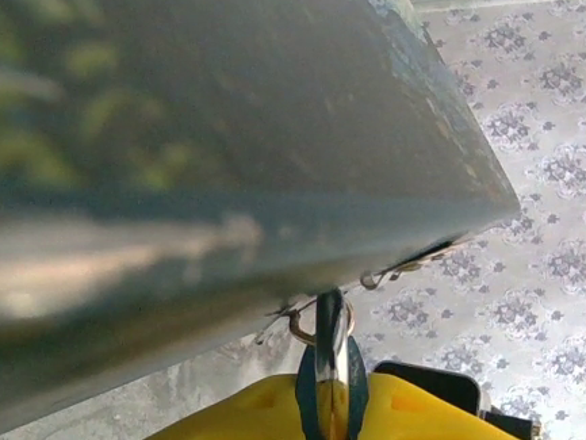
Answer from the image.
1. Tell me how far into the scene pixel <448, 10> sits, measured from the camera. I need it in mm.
683 millimetres
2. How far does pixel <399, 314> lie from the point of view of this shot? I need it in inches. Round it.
26 inches
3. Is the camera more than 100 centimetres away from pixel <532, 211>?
Nope
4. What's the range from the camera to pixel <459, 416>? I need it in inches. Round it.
3 inches
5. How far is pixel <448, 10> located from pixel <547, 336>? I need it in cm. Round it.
43 centimetres
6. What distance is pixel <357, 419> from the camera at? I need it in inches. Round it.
3 inches
